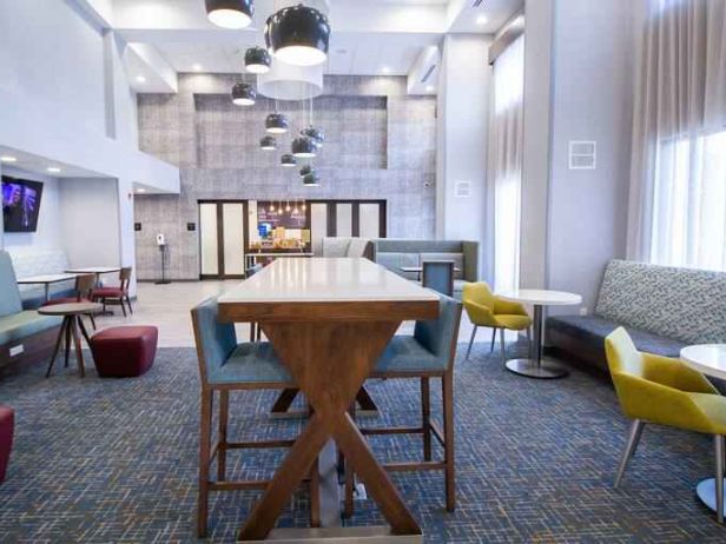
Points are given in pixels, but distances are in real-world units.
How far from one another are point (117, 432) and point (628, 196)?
17.2ft

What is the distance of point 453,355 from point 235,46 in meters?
10.3

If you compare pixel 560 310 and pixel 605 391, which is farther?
pixel 560 310

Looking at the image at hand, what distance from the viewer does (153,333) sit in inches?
191

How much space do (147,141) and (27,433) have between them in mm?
10855

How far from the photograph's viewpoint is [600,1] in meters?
4.96

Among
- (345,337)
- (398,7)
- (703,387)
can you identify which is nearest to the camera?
(345,337)

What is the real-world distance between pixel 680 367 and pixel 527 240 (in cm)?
309

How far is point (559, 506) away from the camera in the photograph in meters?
2.43

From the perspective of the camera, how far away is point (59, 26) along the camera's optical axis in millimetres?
7341

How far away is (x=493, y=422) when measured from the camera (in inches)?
137

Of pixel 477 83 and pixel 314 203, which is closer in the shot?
pixel 477 83

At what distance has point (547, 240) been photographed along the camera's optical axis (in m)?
5.16

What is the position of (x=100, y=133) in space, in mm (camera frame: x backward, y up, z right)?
(-8049, 2373, -4499)

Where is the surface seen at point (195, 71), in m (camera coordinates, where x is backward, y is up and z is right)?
(-12.31, 5.23, -4.38)

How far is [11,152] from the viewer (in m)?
5.84

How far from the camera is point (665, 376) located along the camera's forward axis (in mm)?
2828

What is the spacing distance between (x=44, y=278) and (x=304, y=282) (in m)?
6.10

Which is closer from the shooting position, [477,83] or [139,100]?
[477,83]

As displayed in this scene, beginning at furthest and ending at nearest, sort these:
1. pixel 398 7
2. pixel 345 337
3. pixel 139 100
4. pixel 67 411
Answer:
pixel 139 100
pixel 398 7
pixel 67 411
pixel 345 337

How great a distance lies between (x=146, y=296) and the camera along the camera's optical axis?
33.3 ft

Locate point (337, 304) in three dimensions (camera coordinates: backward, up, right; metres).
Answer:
(-1.75, -0.12, -0.09)

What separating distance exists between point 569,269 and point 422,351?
3454 mm
